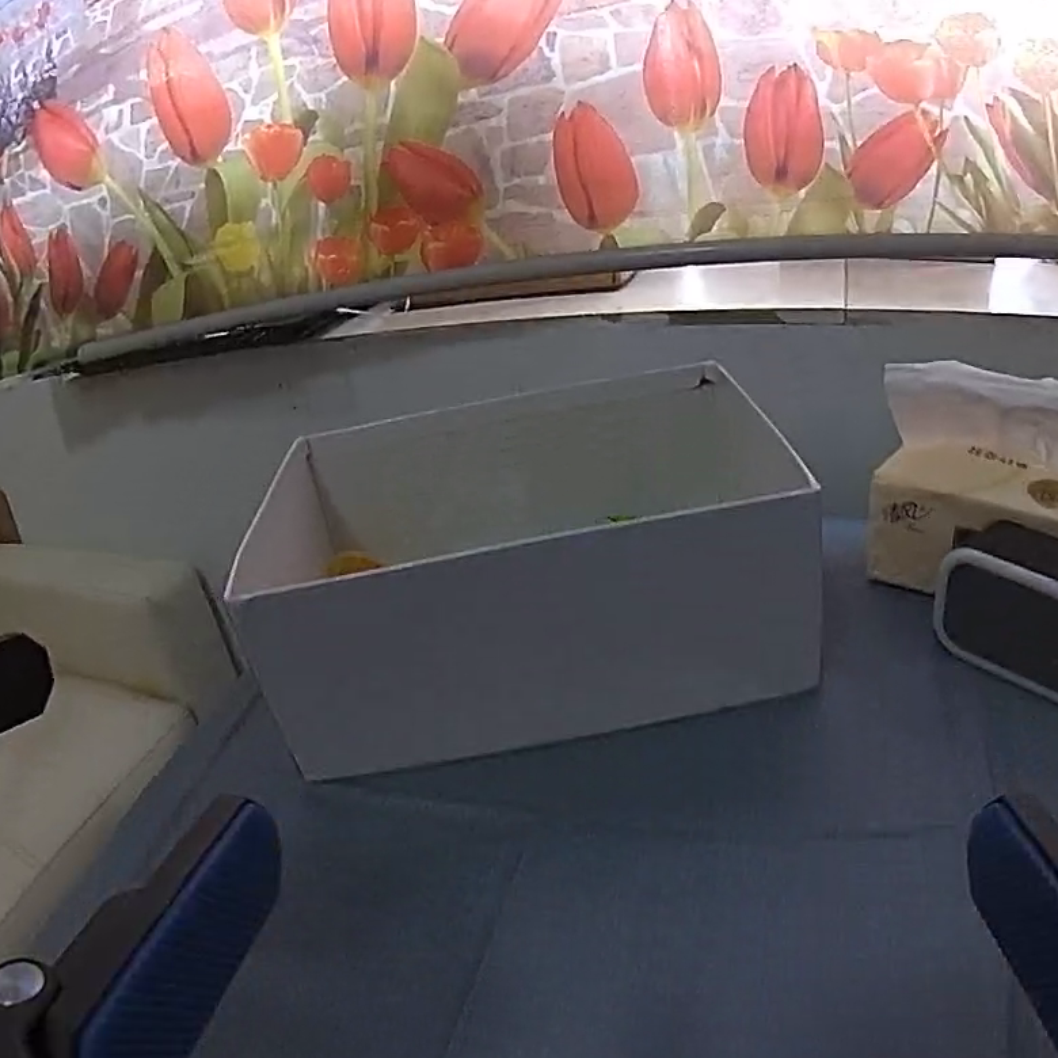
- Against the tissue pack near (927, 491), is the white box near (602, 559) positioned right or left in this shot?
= left
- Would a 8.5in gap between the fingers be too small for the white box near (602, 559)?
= Yes.
